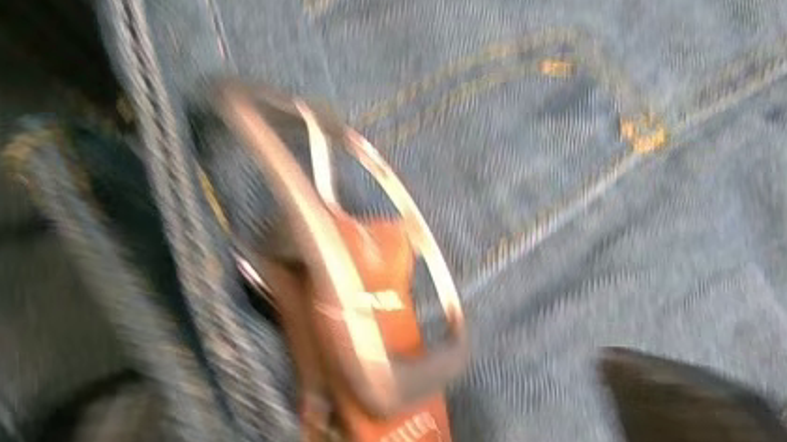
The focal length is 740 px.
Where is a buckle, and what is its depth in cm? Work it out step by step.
Pixel: (386, 383)
Edges: (273, 90), (432, 392)
Span in the image = √((432 − 273)² + (392 − 90)²) = 341 px
Real span ≈ 4.4 cm
Distance = focal length × real span / span in the image = 740 × 4.4 / 341 = 9.5 cm
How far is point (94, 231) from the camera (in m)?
0.085
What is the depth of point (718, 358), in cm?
16.6
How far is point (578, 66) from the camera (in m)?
0.183
